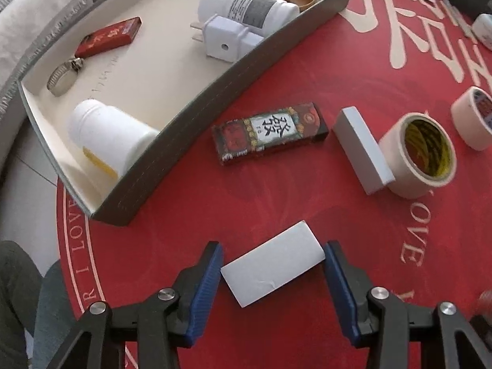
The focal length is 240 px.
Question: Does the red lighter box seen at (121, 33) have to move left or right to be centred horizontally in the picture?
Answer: right

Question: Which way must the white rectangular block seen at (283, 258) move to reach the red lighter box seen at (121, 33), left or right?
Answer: left

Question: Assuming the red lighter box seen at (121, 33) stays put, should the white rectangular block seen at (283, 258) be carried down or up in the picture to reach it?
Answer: up

